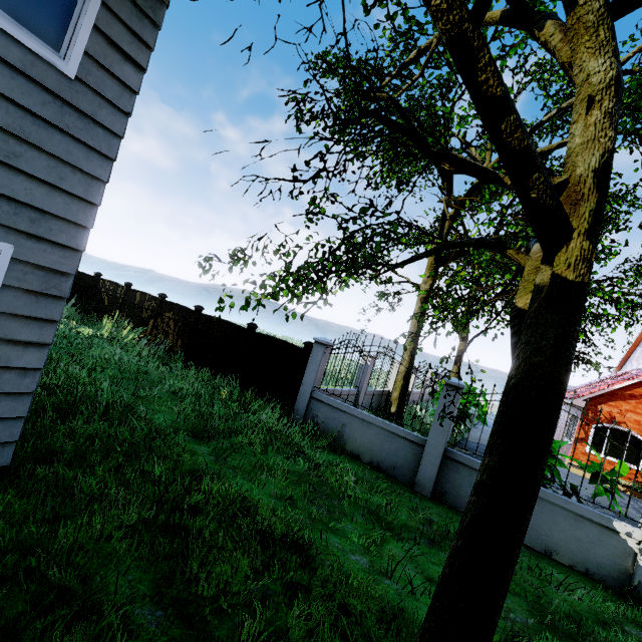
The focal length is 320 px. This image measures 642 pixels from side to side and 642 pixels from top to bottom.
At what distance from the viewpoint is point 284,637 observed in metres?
2.34

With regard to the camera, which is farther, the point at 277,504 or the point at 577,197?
the point at 277,504

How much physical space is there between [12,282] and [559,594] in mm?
7318

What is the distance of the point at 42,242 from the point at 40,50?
5.23ft

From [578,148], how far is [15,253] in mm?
4327

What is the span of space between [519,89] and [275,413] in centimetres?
1683

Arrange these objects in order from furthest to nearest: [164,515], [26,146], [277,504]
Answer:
[277,504]
[164,515]
[26,146]

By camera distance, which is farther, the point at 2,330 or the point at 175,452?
the point at 175,452

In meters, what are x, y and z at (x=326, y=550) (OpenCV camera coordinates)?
(0.06, 2.66, 3.73)

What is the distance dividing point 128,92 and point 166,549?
14.8ft

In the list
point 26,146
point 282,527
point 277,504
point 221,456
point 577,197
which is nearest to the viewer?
point 577,197

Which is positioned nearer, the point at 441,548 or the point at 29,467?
the point at 29,467

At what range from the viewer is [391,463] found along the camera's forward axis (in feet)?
22.7

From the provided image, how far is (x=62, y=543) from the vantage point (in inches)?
105

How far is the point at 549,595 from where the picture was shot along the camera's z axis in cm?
420

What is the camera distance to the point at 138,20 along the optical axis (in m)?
3.23

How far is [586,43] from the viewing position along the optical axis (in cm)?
181

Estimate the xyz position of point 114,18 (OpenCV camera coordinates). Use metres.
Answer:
(-1.98, -2.90, 3.08)

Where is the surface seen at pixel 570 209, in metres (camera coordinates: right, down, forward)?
(1.35, -0.60, 1.73)

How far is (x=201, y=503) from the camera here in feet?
12.4

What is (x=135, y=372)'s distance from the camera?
8.36m

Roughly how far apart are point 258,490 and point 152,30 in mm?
5640

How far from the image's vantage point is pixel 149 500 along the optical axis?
3.65 m
